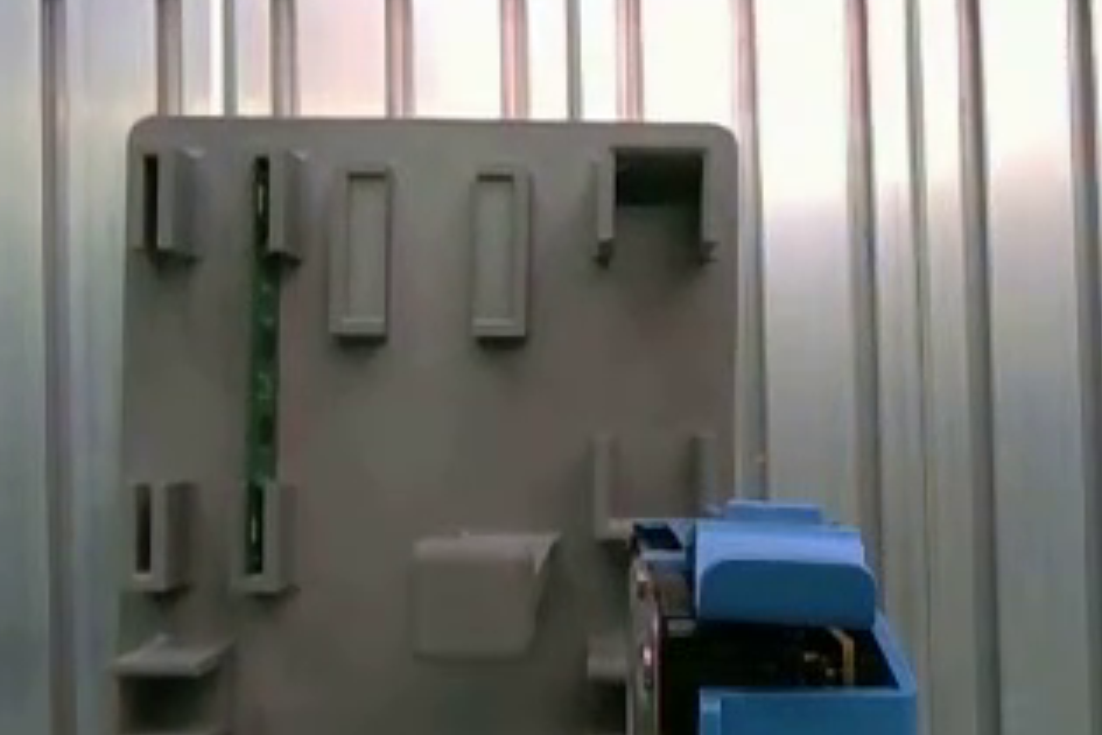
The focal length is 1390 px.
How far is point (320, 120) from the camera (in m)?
0.47
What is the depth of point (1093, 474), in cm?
48.2
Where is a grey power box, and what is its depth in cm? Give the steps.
Location: (428, 355)
Edge pixels: (122, 435), (731, 449)
Size in the image = √((731 − 122)² + (449 − 435)²) = 609 px
Actual size ≈ 20.4 cm
Depth = focal length × actual size ÷ size in the image = 1390 × 20.4 ÷ 609 = 46.6 cm
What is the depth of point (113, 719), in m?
0.43
